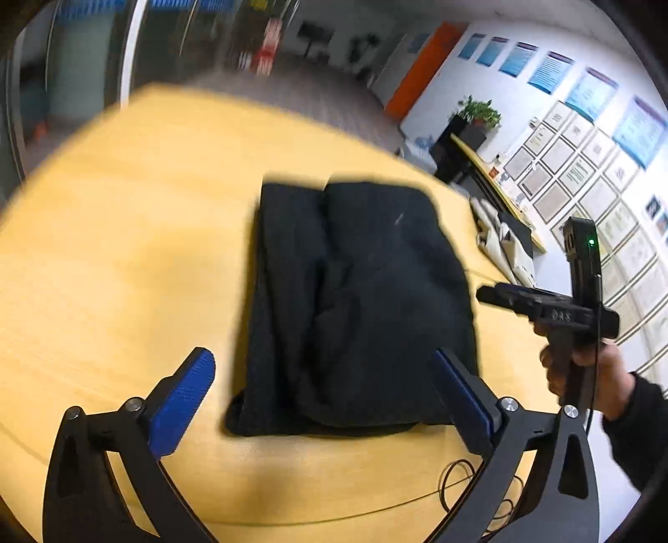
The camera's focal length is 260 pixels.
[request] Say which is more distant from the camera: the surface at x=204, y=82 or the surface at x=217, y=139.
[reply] the surface at x=204, y=82
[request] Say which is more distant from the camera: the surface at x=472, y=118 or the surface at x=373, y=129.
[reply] the surface at x=373, y=129
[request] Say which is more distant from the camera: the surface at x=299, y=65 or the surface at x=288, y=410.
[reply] the surface at x=299, y=65
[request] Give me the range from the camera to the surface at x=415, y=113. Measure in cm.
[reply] ~351 centimetres
